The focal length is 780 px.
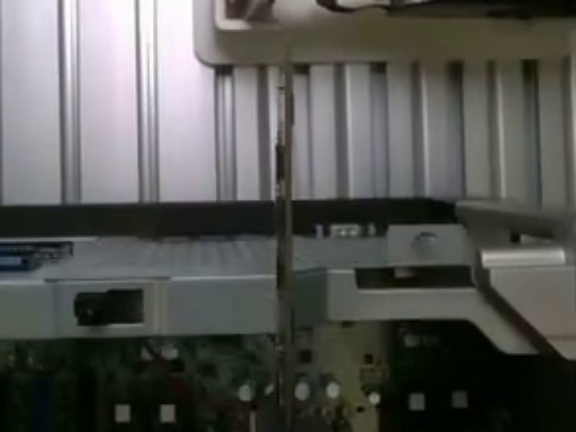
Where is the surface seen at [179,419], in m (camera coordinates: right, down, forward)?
(-0.052, 0.097, 0.377)

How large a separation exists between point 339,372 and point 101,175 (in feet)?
0.50

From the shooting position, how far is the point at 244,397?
14.80 inches

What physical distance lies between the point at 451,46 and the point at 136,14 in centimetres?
16.1

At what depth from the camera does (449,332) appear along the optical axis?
39.1 cm

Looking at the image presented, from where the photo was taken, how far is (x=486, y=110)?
40.8cm

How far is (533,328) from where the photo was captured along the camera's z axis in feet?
0.80

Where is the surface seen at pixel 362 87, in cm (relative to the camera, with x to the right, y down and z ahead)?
(3.8, -6.7, 40.0)

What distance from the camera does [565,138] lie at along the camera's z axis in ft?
1.36

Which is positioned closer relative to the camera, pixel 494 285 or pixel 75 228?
pixel 494 285

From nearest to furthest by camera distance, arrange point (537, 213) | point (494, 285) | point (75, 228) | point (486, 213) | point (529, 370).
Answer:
point (494, 285), point (537, 213), point (486, 213), point (529, 370), point (75, 228)

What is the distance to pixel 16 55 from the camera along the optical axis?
14.82 inches

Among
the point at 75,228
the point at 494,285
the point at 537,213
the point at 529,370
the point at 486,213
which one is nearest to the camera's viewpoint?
the point at 494,285

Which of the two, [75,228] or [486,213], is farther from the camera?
[75,228]

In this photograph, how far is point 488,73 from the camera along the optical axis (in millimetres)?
408

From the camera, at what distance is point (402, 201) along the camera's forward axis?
38.7cm

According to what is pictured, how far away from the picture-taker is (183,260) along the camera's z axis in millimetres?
276

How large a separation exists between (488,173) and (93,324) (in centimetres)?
25.2

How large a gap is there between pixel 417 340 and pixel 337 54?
147mm

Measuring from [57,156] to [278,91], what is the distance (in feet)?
0.38

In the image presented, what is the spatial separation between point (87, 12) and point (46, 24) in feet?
0.07

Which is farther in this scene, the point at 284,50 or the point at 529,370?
the point at 284,50

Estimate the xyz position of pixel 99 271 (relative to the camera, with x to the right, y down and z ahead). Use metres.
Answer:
(-0.058, 0.017, 0.236)
